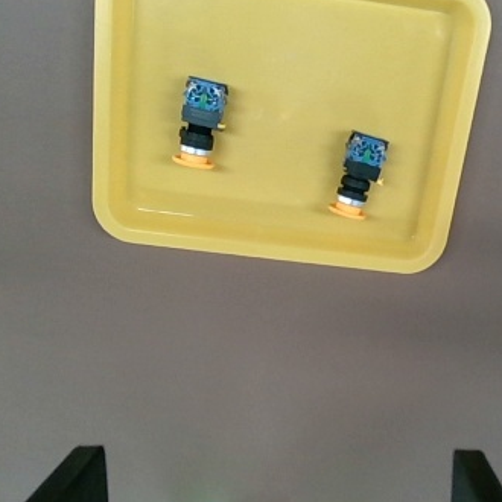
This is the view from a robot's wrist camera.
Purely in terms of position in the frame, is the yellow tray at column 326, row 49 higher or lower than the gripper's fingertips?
Higher.
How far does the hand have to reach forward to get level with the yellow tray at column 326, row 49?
Approx. 38.9 cm.
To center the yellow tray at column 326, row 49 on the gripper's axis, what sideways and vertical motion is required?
1.6 cm right and 19.6 cm up.
